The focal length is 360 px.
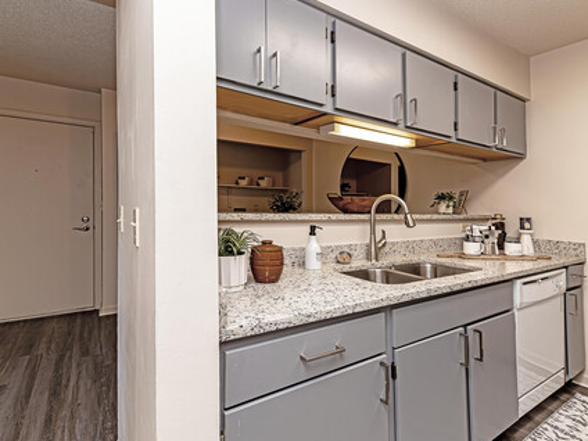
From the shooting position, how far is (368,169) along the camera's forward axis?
268 cm

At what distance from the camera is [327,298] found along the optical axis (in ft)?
3.81

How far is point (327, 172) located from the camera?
8.10 feet

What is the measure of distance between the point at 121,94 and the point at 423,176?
7.22ft

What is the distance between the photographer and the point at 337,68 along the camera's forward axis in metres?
1.57

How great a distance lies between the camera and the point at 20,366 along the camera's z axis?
8.91 feet

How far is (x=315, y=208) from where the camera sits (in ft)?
7.82

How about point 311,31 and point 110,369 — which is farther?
point 110,369

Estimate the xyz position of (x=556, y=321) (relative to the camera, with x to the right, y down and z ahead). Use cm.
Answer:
(155, 59, 201)

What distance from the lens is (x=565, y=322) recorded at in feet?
6.84

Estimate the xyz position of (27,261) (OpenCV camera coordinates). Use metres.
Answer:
(-2.59, 0.40, 3.78)

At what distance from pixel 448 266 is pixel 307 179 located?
3.46 feet

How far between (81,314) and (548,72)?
4748 mm

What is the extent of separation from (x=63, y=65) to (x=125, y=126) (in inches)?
93.5

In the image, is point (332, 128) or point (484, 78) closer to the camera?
point (332, 128)

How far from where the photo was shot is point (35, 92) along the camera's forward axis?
373 cm

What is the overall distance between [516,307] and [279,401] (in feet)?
4.47

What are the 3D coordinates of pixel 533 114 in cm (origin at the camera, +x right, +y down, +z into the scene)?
(178, -79, 252)

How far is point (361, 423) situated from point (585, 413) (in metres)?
1.74

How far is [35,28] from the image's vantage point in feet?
8.62

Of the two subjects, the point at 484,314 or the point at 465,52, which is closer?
the point at 484,314

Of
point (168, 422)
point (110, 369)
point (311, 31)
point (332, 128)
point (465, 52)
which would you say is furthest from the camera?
point (110, 369)

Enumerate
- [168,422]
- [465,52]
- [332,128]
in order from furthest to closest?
[465,52], [332,128], [168,422]
